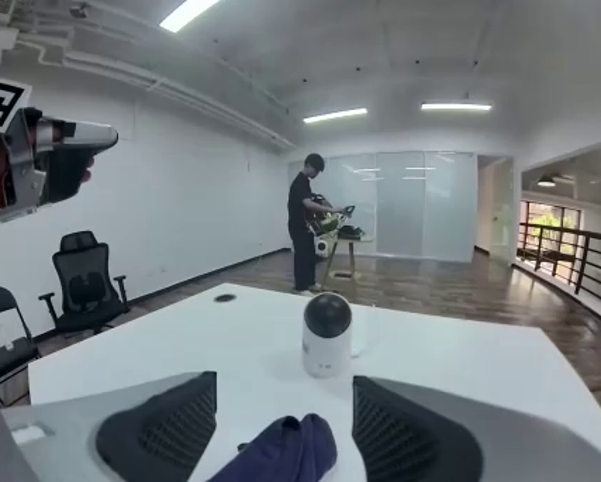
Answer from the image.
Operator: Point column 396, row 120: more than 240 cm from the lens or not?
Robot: yep
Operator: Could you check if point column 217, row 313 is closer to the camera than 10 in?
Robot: nope
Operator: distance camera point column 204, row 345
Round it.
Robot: Close to 33 cm.
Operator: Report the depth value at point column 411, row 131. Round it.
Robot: The depth is 381 cm.
